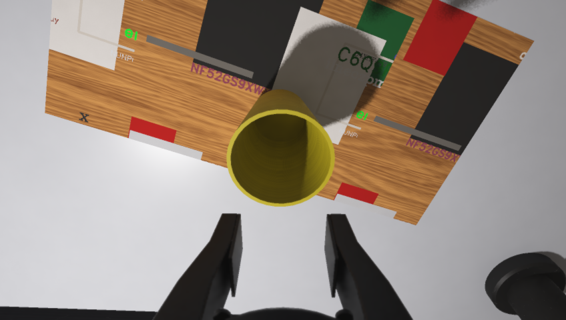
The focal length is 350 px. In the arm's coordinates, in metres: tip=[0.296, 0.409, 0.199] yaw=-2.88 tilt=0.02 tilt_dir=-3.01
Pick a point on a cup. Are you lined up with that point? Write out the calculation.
Cup: at (280, 151)
Going straight down, the gripper lands at: (279, 108)
Gap right in the picture ≈ 0.000 m
Gap up in the picture ≈ -0.037 m
Picture right, in the arm's axes = (cos(yaw), sin(yaw)) = (cos(-2.88), sin(-2.88)) = (-0.966, -0.259)
Picture up, in the arm's axes = (-sin(yaw), cos(yaw)) = (0.259, -0.966)
Move = gap right · picture right + gap up · picture up = 0.000 · (-0.966, -0.259) + (-0.037) · (0.259, -0.966) = (-0.010, 0.036) m
New position = tip + move = (0.296, 0.409) + (-0.010, 0.036) = (0.286, 0.445) m
Distance to move = √((-0.010)² + 0.036²) = 0.037 m
Lined up (within 0.02 m)? 0.037 ≥ 0.02, so no
